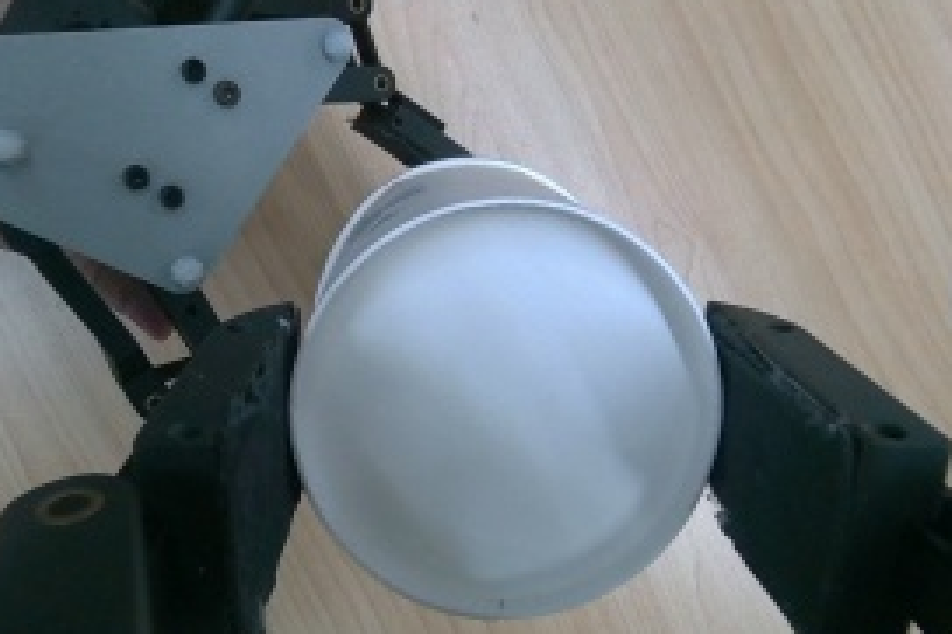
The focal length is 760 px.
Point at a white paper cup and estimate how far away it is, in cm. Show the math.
Position in the image: (509, 394)
Endpoints: (438, 608), (573, 203)
Apparent size = √((573 - 438)² + (608 - 203)²) = 427 px
Actual size ≈ 5.1 cm
Distance = focal length · actual size / apparent size = 760 · 5.1 / 427 = 9.1 cm
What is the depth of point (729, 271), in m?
0.336
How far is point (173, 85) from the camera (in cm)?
13.1
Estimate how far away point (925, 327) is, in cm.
34.0
